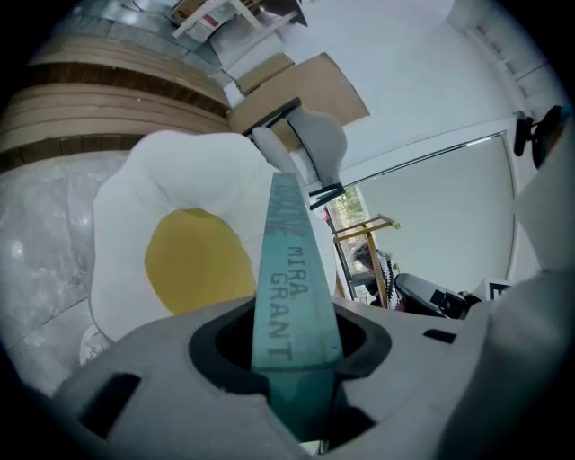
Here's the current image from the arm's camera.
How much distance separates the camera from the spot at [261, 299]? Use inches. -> Looks like 2.9 inches.
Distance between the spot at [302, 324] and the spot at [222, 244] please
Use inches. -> It's about 17.3 inches.
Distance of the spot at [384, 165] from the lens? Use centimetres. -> 73.0 centimetres or so.
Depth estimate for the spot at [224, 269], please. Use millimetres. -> It's 410 millimetres away.
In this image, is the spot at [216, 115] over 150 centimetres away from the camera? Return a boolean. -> False
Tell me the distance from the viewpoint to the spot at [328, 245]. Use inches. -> Estimated at 23.5 inches.
